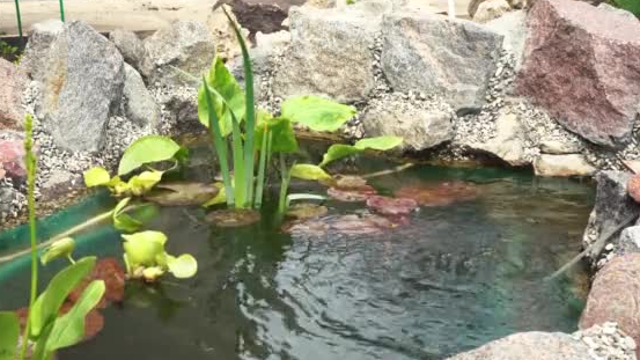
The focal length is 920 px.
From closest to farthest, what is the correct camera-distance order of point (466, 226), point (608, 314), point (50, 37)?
point (608, 314), point (466, 226), point (50, 37)

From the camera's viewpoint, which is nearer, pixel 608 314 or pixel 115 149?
pixel 608 314

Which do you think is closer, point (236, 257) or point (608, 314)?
point (608, 314)

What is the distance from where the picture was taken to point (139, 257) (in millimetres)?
3205

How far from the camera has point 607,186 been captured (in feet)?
11.8

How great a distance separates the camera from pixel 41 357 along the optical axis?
87.9 inches

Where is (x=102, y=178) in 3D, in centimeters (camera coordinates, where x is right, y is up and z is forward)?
(-95, 1, 400)

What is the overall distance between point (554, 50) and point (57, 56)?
252 cm

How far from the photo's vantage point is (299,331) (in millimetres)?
2911

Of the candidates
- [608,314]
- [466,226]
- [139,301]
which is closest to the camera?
[608,314]

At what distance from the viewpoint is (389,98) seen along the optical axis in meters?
4.96

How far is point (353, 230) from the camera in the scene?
3722 millimetres

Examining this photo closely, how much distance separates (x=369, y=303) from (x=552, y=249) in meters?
0.93

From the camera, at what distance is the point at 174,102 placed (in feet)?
16.2

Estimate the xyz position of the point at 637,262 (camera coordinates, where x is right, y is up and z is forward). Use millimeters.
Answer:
(928, -240, 2696)

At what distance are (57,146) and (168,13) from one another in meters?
3.33

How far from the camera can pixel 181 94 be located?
4.98 m

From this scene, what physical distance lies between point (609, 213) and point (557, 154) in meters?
1.18

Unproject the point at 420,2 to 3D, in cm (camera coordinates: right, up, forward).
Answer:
(88, 155, 804)

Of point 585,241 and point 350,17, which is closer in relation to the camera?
point 585,241

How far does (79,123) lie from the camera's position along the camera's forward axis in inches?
167

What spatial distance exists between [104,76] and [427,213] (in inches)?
65.3

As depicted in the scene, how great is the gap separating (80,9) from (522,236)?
4788 mm
